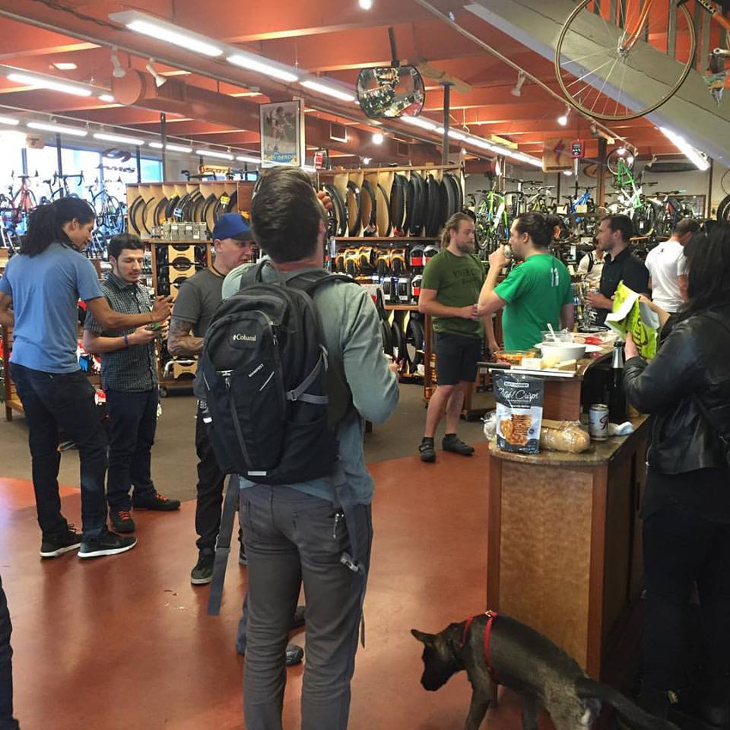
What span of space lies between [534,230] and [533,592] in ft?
7.85

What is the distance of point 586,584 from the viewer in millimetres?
2576

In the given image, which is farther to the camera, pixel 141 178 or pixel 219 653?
pixel 141 178

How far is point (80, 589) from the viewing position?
3.61 metres

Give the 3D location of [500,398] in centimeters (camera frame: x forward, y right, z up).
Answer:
(262, 46, -11)

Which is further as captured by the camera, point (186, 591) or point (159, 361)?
point (159, 361)

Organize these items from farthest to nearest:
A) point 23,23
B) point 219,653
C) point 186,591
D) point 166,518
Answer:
point 23,23 → point 166,518 → point 186,591 → point 219,653

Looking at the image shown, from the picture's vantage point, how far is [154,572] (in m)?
3.80

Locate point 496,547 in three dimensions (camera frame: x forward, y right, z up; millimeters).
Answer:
(2707, 463, -639)

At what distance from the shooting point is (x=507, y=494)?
2672mm

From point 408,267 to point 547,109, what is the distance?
854cm

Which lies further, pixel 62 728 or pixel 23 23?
pixel 23 23

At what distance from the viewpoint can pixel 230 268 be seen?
136 inches

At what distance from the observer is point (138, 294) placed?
169 inches

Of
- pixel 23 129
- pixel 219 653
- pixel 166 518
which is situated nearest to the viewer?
pixel 219 653

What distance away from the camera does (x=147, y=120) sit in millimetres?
15648

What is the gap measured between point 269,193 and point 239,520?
0.88 meters

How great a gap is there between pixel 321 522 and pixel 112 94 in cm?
1051

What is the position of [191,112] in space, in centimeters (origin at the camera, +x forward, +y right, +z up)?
(1301, -293, 425)

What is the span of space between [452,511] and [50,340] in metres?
2.47

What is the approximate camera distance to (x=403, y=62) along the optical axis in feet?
31.4

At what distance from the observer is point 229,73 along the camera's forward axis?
37.9ft

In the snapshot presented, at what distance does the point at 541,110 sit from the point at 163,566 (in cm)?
1375
